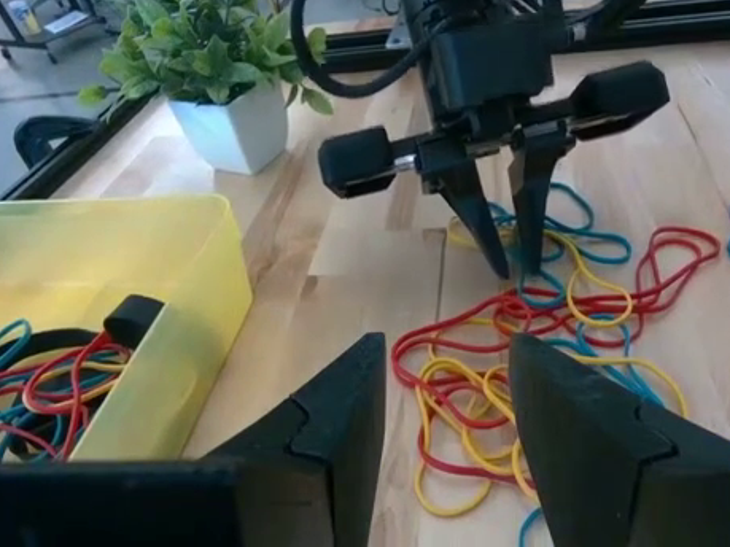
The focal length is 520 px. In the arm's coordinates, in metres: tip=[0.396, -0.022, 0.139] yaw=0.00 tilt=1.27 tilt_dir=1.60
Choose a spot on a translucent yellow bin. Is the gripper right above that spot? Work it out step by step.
Translucent yellow bin: at (42, 261)
Spot straight below the gripper: below the picture
Error right in the picture ≈ -0.266 m
Error up in the picture ≈ 0.201 m
Picture right, in the arm's axes = (cos(yaw), sin(yaw)) = (cos(0.00), sin(0.00)) = (1.000, 0.000)
Picture up, in the arm's axes = (-sin(yaw), cos(yaw)) = (0.000, 1.000)
Move = error right * picture right + error up * picture up = -0.266 * (1.000, 0.000) + 0.201 * (0.000, 1.000) = (-0.266, 0.201) m
New position = tip + move = (0.396, -0.022) + (-0.266, 0.201) = (0.130, 0.179) m
Length of the move = sqrt((-0.266)^2 + 0.201^2) = 0.333 m
Lined up (within 0.02 m)? 0.333 >= 0.02, so no
